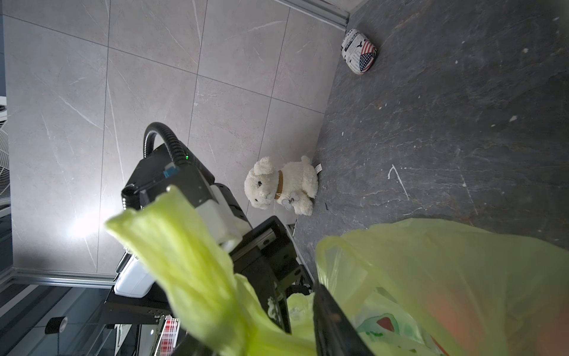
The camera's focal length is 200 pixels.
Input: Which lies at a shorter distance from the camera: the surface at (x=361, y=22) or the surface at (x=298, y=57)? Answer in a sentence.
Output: The surface at (x=361, y=22) and the surface at (x=298, y=57) differ in depth, and the closer of them is the surface at (x=361, y=22).
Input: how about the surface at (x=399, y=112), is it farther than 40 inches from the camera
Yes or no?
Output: No.
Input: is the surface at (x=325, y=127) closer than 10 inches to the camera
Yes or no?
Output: No.
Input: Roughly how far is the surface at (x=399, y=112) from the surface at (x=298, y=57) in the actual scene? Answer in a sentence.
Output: The vector from the surface at (x=399, y=112) to the surface at (x=298, y=57) has a length of 18.0 inches.
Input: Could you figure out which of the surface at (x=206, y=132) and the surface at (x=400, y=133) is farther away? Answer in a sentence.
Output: Of the surface at (x=206, y=132) and the surface at (x=400, y=133), the more distant from the viewpoint is the surface at (x=206, y=132).
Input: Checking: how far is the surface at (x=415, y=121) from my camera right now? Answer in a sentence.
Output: The surface at (x=415, y=121) is at a depth of 13.0 inches.
